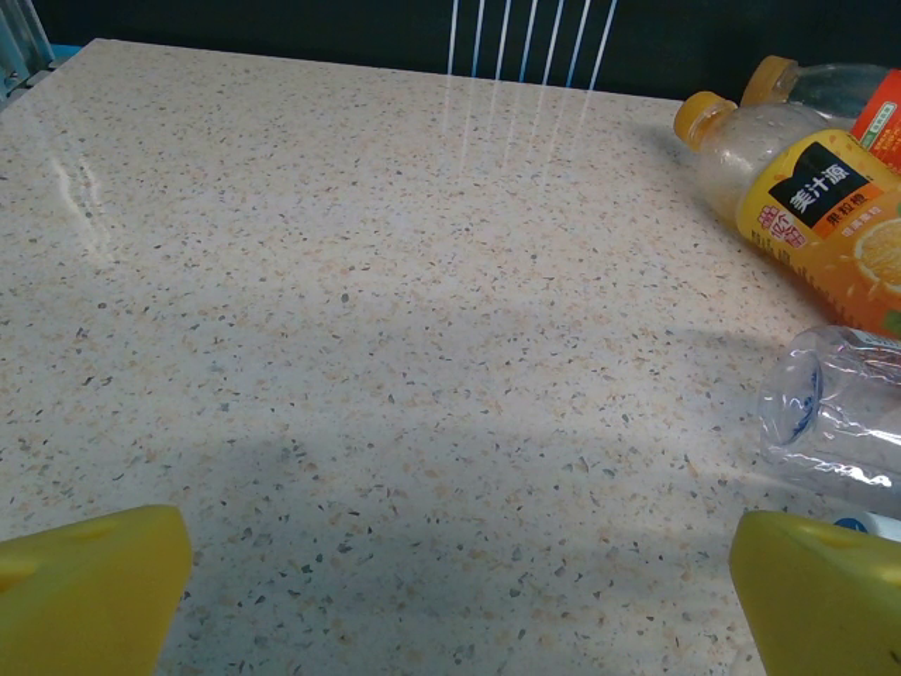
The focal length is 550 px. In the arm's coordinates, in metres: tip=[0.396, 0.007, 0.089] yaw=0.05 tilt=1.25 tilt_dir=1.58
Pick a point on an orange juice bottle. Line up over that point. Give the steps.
Orange juice bottle: at (790, 179)
Where the gripper would land: (427, 660)
Offset right in the image ≈ 0.158 m
Offset up in the image ≈ 0.189 m
Image right, in the arm's axes = (cos(yaw), sin(yaw)) = (cos(0.05), sin(0.05)) = (0.999, 0.050)
Image up, in the arm's axes = (-sin(yaw), cos(yaw)) = (-0.050, 0.999)
Move = offset right × image right + offset up × image up = 0.158 × (0.999, 0.050) + 0.189 × (-0.050, 0.999) = (0.148, 0.197) m
Goal = tip + move = (0.396, 0.007) + (0.148, 0.197) = (0.544, 0.204) m
Distance to move = √(0.148² + 0.197²) = 0.246 m
Lined up to begin with (within 0.02 m)? 0.246 ≥ 0.02, so no
